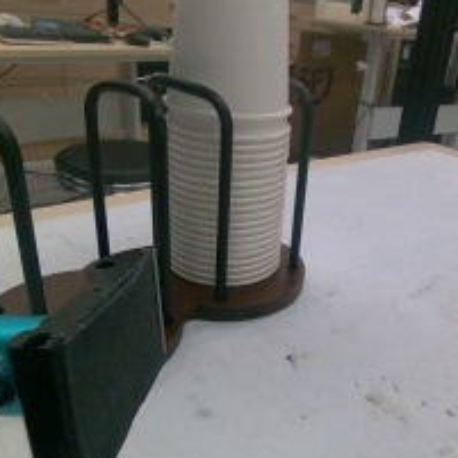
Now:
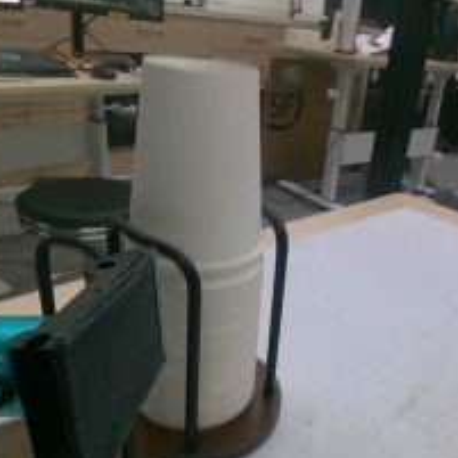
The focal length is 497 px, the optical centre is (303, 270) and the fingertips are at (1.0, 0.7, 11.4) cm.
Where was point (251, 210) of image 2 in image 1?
[279, 69]
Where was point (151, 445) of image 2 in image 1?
[184, 295]
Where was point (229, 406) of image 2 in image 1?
[255, 269]
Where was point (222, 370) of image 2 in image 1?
[250, 227]
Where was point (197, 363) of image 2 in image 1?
[227, 218]
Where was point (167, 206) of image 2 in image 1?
[204, 56]
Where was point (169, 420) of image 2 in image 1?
[201, 275]
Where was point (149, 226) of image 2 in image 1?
[186, 72]
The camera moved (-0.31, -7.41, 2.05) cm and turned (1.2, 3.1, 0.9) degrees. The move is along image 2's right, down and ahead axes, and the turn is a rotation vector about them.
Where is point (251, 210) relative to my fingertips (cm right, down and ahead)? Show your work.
In image 1: (279, 69)
Lens distortion: small
Without the rotation = (279, 69) rotated by (-1.2, -3.1, -0.9) degrees = (249, 81)
Parallax in y = 81 - 210 = -129 px
Pixels from centre = 81 - 270 = -189 px
Depth = (focal length * move down - pixels from centre * move ahead) / parallax = (497 * (-7.41) - (-189) * 2.05) / (-129) = (-3682.77 - (-387.45)) / (-129) = -3295.32 / (-129) = 25.5 cm
Right of the camera = (x - centre x) * depth / focal length = (251 - 303) * 25.5 / 497 = -2.7 cm
Down from the camera = (y - centre y) * depth / focal length = (210 - 270) * 25.5 / 497 = -3.1 cm
From the fingertips = (right, down, depth) - fingertips = (-2.7, -3.1, 25.5) - (1.0, 0.7, 11.4) = (-3.7, -3.8, 14.1) cm
If I closed now, would that point be between the fingertips? no
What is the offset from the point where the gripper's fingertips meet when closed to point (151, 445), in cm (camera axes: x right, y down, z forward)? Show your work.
In image 1: (184, 295)
Lens distortion: small
Without the rotation = (184, 295) rotated by (-1.2, -3.1, -0.9) degrees = (155, 308)
Parallax in y = 308 - 445 = -137 px
Pixels from centre = 308 - 270 = 38 px
Depth = (focal length * move down - pixels from centre * move ahead) / parallax = (497 * (-7.41) - 38 * 2.05) / (-137) = (-3682.77 - 77.9) / (-137) = -3760.67 / (-137) = 27.5 cm
Right of the camera = (x - centre x) * depth / focal length = (151 - 303) * 27.5 / 497 = -8.4 cm
Down from the camera = (y - centre y) * depth / focal length = (445 - 270) * 27.5 / 497 = 9.7 cm
From the fingertips = (right, down, depth) - fingertips = (-8.4, 9.7, 27.5) - (1.0, 0.7, 11.4) = (-9.4, 9.0, 16.1) cm
If I closed now, would that point be between the fingertips? no
